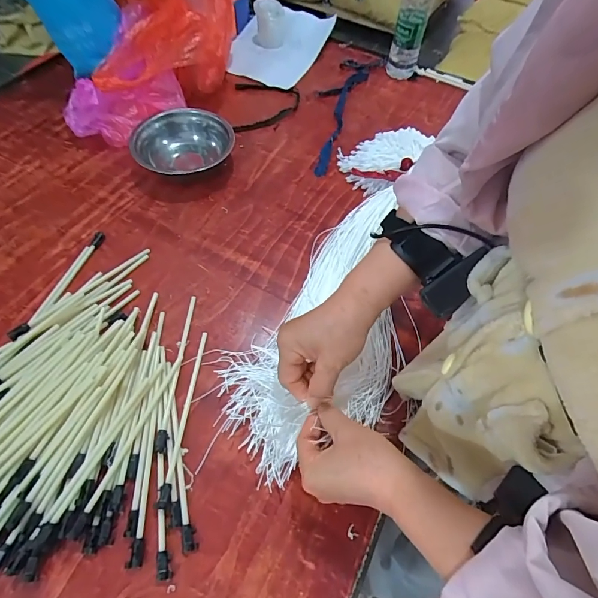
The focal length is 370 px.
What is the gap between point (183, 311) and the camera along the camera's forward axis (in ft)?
1.666

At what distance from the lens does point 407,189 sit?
0.337 meters

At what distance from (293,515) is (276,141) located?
0.610m

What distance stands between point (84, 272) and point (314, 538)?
451mm

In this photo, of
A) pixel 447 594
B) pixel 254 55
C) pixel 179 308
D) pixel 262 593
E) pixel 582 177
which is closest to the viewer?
pixel 582 177

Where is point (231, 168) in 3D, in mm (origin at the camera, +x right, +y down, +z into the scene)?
(-119, -230, 661)

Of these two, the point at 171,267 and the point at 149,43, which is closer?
the point at 171,267

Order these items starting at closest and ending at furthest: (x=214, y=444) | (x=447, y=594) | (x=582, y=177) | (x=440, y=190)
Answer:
(x=582, y=177) → (x=447, y=594) → (x=440, y=190) → (x=214, y=444)

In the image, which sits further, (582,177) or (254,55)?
(254,55)

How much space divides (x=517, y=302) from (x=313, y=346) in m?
0.171

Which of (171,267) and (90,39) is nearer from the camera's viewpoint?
(171,267)

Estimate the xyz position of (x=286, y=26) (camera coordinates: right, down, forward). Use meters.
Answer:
(-0.030, -0.640, 0.880)

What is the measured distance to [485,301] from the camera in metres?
0.300

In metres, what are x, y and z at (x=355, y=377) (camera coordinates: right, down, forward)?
(0.064, 0.089, 0.425)

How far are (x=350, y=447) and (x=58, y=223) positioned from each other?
547mm

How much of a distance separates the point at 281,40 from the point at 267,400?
0.871 m

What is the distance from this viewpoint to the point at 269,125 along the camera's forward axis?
2.379ft

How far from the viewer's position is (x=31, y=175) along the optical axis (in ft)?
2.062

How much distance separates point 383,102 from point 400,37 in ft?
0.401

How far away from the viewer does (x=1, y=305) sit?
0.503 meters

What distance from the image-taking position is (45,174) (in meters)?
0.629

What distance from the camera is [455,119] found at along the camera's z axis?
0.322m

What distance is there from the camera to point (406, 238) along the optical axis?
0.333 meters
